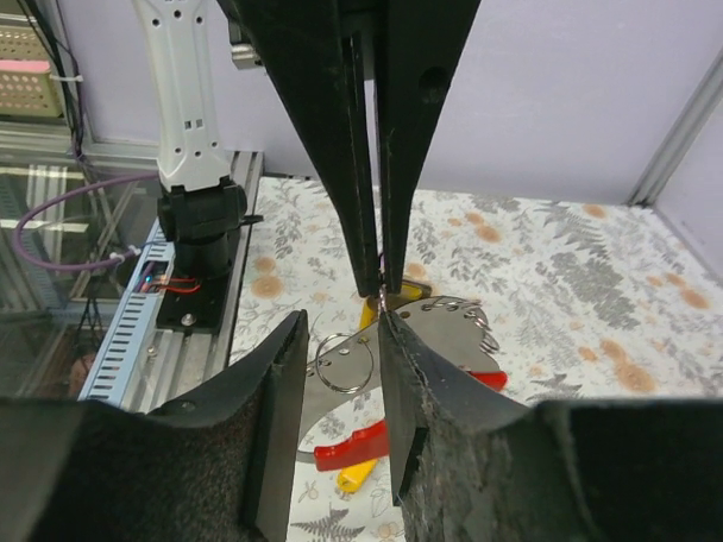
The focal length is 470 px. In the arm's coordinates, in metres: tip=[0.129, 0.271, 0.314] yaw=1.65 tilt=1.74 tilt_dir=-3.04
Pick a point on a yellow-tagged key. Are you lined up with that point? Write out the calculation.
Yellow-tagged key: pixel (349, 485)
Going straight down, the gripper lands at: (344, 320)
Error right in the picture ≈ 0.037 m
Error up in the picture ≈ 0.082 m, after correcting for the viewing angle (in raw pixels, the point is below the landing spot)
Picture right, in the arm's axes = (cos(yaw), sin(yaw)) = (cos(1.65), sin(1.65)) = (-0.079, 0.997)
Picture up, in the arm's axes = (-sin(yaw), cos(yaw)) = (-0.997, -0.079)
Move = error right × picture right + error up × picture up = 0.037 × (-0.079, 0.997) + 0.082 × (-0.997, -0.079) = (-0.085, 0.030) m
New position = tip + move = (0.129, 0.271) + (-0.085, 0.030) = (0.044, 0.301) m
Distance to move = √((-0.085)² + 0.030²) = 0.090 m
Lined up (within 0.02 m)? 0.090 ≥ 0.02, so no
